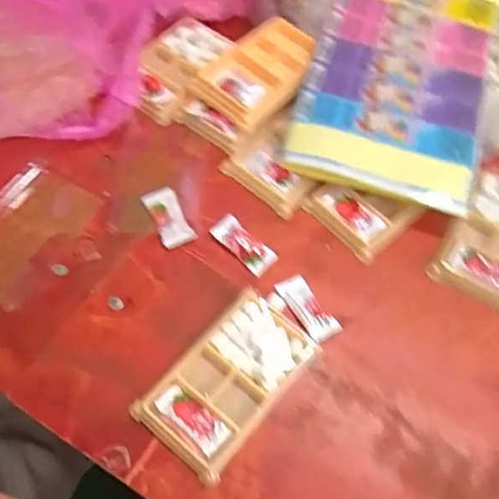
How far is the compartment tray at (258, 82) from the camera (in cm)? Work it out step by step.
Endpoints: (214, 109), (310, 35)
Real span ≈ 12.4 cm
Span in pixels = √((310 − 214)² + (109 − 35)²) = 121 px
Focal length ≈ 530 px
Distance = focal length × real span / span in pixels = 530 × 12.4 / 121 = 54.3 cm
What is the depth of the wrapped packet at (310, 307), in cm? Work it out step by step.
Endpoints: (284, 280), (330, 338)
Real span ≈ 6.2 cm
Span in pixels = √((330 − 284)² + (338 − 280)²) = 74 px
Distance = focal length × real span / span in pixels = 530 × 6.2 / 74 = 44.4 cm
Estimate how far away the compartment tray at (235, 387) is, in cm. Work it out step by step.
Endpoints: (290, 320), (170, 449)
Real span ≈ 13.6 cm
Span in pixels = √((290 − 170)² + (449 − 320)²) = 176 px
Distance = focal length × real span / span in pixels = 530 × 13.6 / 176 = 41.0 cm
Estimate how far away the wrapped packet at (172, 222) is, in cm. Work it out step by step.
Endpoints: (155, 190), (182, 245)
Real span ≈ 5.5 cm
Span in pixels = √((182 − 155)² + (245 − 190)²) = 61 px
Distance = focal length × real span / span in pixels = 530 × 5.5 / 61 = 47.8 cm
